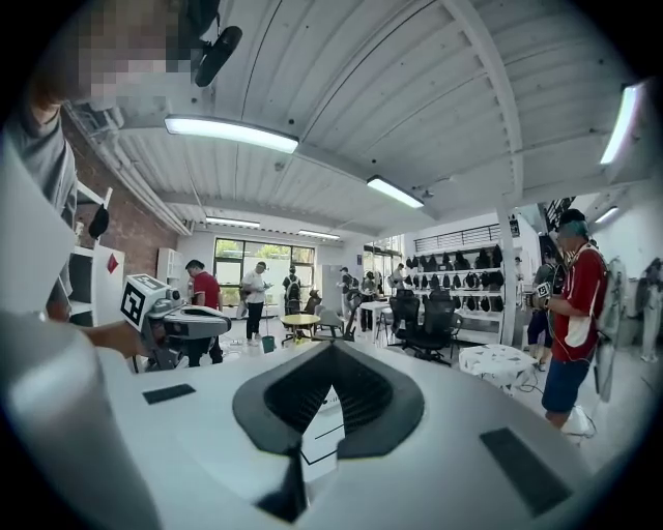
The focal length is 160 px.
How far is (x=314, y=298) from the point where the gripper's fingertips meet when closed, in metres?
3.242

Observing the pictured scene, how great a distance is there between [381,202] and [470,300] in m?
2.550

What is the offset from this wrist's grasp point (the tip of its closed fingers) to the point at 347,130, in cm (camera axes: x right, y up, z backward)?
(16.6, 152.3, -130.1)

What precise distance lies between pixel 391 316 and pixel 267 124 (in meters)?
3.571

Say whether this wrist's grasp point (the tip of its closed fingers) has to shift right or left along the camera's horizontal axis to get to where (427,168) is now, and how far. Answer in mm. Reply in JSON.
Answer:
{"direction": "right", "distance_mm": 1386}

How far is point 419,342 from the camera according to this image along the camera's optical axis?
6.156 feet

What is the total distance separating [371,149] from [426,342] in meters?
2.640

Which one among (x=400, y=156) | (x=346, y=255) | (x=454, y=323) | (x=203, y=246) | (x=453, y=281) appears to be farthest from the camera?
(x=346, y=255)

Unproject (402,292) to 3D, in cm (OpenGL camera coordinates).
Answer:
(111.3, -44.4, -237.3)

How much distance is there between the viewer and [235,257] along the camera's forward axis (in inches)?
175.51

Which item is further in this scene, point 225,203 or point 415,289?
point 415,289

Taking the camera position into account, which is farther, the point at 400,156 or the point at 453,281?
the point at 453,281

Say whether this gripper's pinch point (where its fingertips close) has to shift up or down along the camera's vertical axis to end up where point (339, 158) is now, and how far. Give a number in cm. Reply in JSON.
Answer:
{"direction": "up", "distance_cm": 144.7}

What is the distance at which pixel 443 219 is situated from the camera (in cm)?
320.1

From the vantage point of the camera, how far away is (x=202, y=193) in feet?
7.668

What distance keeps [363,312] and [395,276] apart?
6.208ft

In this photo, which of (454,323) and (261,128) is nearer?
(261,128)

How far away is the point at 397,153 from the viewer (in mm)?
1694

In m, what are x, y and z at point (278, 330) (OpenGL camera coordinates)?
(-1.344, -1.620, -3.563)

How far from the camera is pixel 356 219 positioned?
3.909 meters

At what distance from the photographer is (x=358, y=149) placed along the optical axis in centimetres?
168.7

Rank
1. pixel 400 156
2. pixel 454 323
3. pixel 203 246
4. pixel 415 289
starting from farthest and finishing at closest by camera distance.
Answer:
pixel 203 246
pixel 415 289
pixel 454 323
pixel 400 156

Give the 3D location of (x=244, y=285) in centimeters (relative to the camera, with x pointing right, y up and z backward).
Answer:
(-168.7, -39.2, -276.5)

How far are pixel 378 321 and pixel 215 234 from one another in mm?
5056

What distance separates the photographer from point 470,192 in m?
2.218

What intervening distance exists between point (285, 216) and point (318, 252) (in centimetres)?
233.3

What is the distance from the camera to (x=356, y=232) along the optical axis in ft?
14.674
